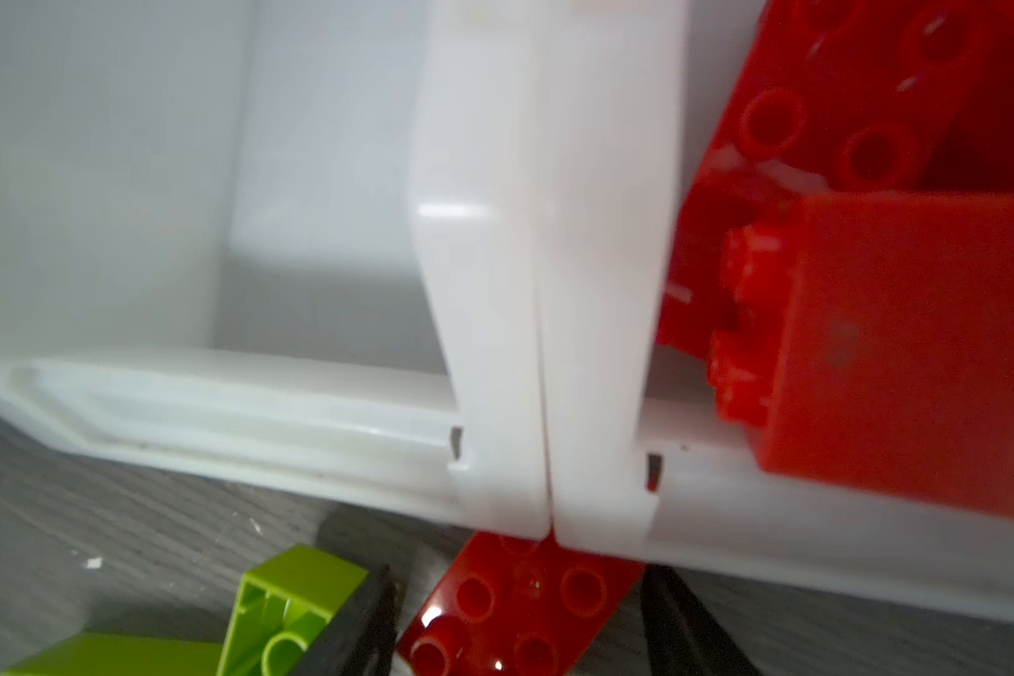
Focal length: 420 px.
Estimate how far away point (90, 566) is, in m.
0.13
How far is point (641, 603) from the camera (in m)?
0.10
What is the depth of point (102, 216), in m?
0.10
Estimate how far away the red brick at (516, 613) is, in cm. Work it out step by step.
Physical size ≈ 3.1 cm
Endpoints: (451, 565), (579, 660)
Apparent size = √((579 - 451)² + (660 - 565)²) = 159 px
Distance from the camera = focal length · physical size / apparent size = 420 · 3.1 / 159 = 8.2 cm
